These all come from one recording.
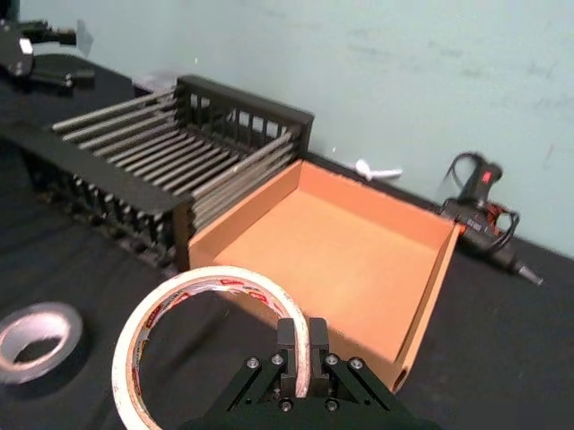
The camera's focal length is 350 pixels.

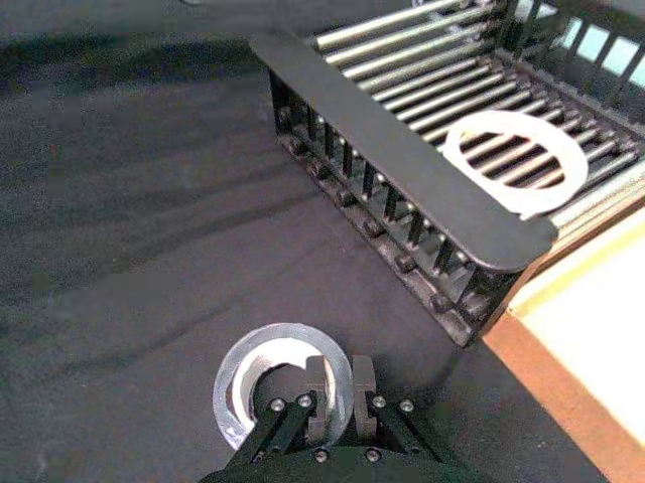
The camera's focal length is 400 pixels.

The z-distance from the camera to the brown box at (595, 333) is 9 inches.
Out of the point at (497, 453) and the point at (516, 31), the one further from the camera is the point at (516, 31).
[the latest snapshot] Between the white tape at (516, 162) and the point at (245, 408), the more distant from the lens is the white tape at (516, 162).
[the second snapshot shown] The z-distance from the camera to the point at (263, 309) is 9 inches.
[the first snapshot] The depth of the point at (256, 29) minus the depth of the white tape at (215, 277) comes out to 13 inches.
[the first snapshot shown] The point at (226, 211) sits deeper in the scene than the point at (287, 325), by 7 inches.
